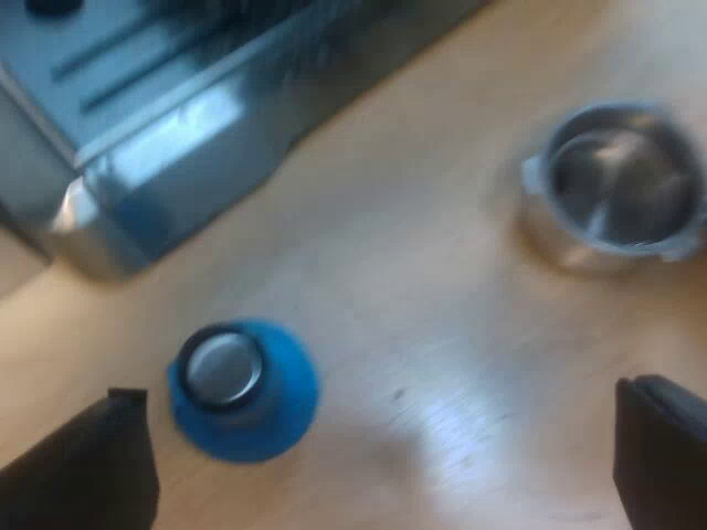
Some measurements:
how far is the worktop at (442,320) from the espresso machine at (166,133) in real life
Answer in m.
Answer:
about 0.118 m
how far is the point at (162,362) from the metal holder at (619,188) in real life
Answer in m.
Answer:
about 0.182 m
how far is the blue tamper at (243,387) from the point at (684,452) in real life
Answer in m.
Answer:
about 0.108 m
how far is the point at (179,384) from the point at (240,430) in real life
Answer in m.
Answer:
about 0.045 m
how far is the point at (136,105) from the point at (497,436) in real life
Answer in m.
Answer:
about 0.164 m
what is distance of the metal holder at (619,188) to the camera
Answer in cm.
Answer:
about 25.9 cm
